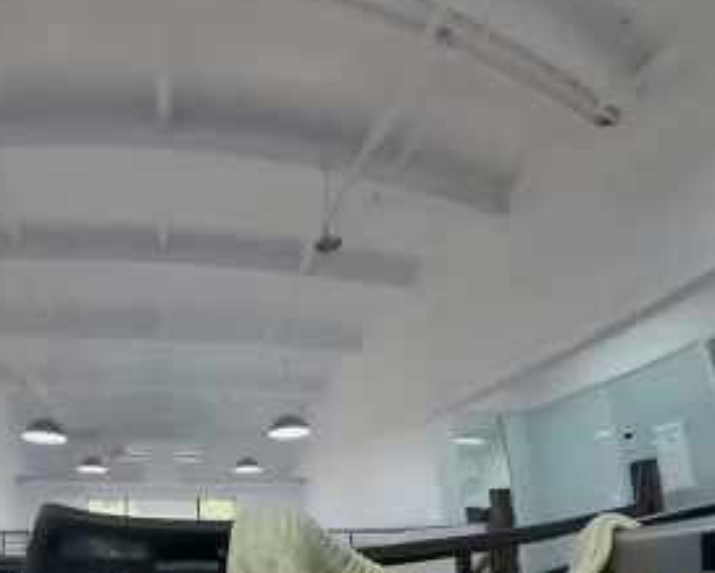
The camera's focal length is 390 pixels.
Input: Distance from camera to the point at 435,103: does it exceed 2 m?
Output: yes
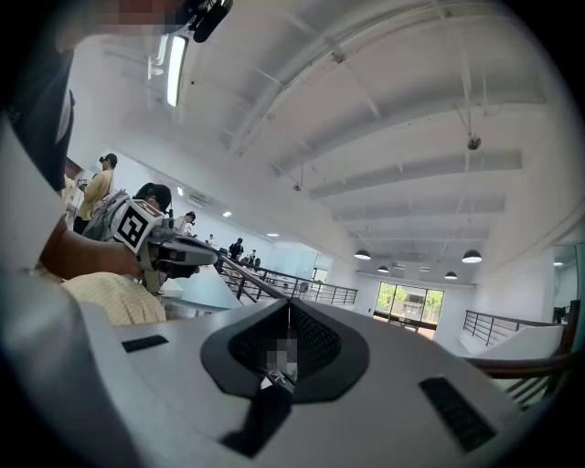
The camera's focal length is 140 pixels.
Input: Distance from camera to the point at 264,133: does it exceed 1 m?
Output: yes
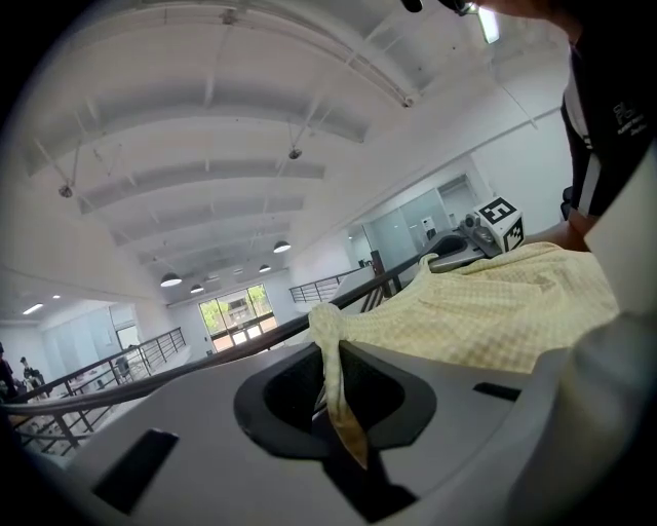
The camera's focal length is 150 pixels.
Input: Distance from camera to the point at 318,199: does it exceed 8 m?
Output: no
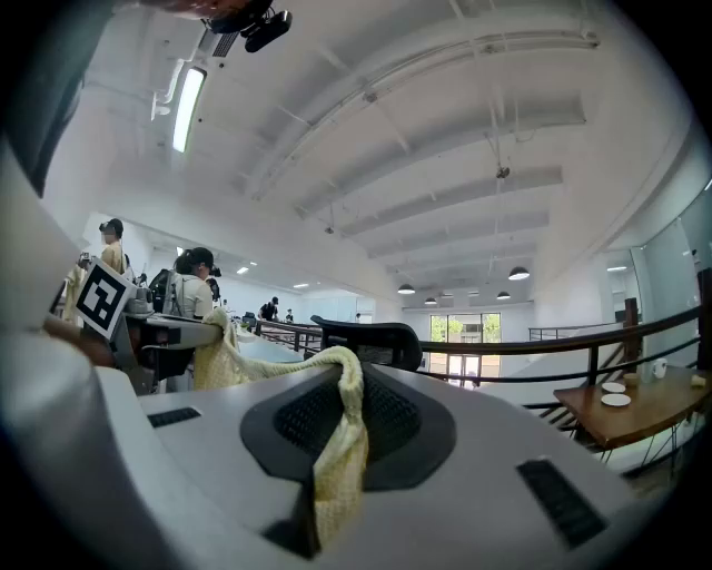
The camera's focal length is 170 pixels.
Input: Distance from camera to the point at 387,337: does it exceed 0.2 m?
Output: yes
